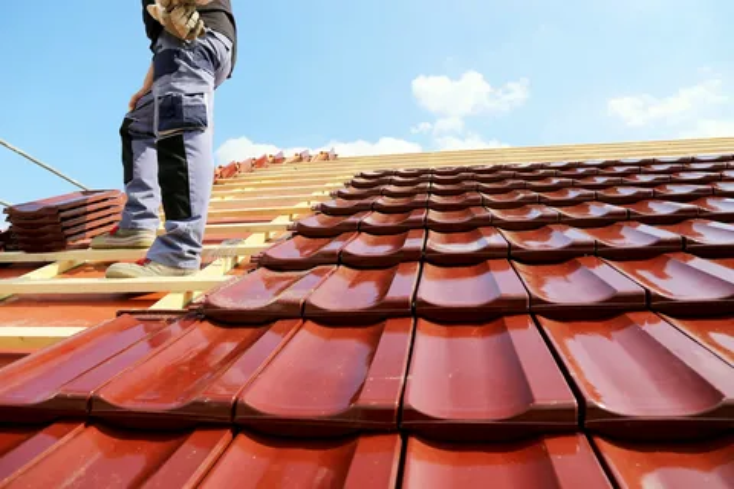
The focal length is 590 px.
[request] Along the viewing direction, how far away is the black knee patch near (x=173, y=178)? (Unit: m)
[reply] 1.86 meters
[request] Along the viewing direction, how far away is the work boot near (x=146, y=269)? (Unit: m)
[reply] 1.83 meters
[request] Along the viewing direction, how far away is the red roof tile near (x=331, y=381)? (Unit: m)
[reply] 0.98 meters
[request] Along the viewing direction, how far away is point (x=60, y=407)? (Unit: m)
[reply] 1.00 meters
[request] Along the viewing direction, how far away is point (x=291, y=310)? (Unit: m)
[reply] 1.22 meters
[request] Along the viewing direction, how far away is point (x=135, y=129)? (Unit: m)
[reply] 2.29 meters
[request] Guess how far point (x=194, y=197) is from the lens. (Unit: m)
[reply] 1.91 meters
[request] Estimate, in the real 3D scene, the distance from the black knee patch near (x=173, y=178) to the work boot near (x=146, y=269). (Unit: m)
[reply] 0.30 meters
